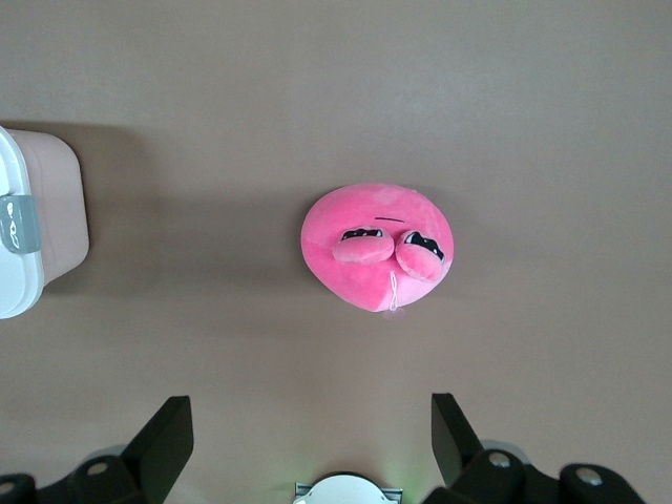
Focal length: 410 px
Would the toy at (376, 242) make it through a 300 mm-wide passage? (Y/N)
Y
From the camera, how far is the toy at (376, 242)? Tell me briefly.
From the viewpoint of this photo, the toy at (376, 242) is 400 mm away.
